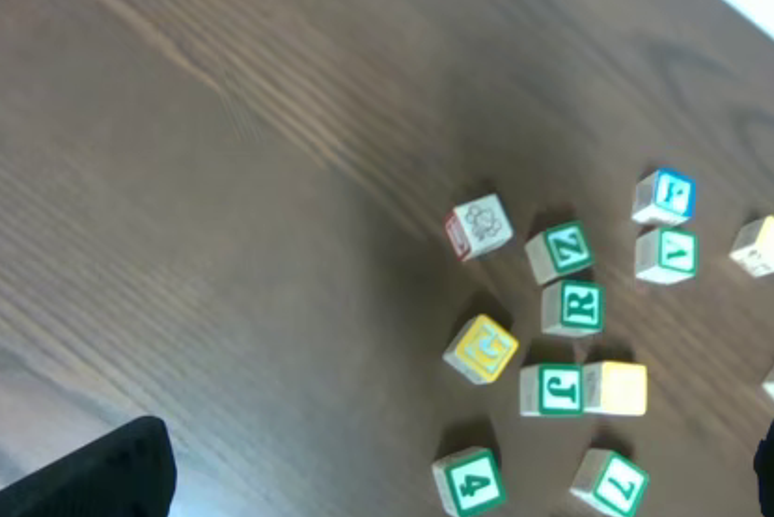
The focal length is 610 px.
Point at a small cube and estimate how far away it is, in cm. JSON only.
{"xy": [608, 482], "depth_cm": 35.8}
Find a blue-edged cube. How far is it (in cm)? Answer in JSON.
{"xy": [666, 191], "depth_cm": 42.4}
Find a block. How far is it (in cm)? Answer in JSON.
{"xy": [483, 348], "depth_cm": 35.9}
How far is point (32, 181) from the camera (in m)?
0.347
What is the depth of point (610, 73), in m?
0.477
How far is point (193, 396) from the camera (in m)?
0.340
